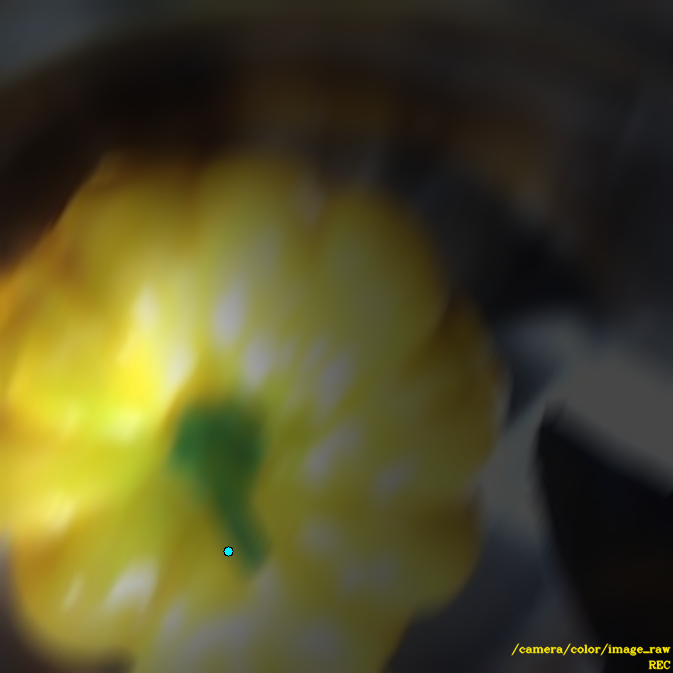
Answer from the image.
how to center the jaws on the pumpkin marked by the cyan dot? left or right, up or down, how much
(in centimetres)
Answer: Lining the jaws up with the pumpkin marked by the cyan dot requires a translation of 0.2 cm to the left and 0.8 cm down.
